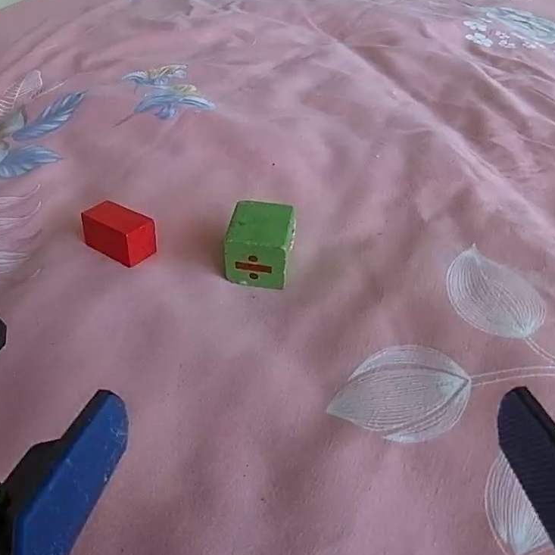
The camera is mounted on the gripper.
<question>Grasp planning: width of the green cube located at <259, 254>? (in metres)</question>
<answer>approx. 0.032 metres</answer>
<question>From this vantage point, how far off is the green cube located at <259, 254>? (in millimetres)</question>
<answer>approx. 212 millimetres</answer>
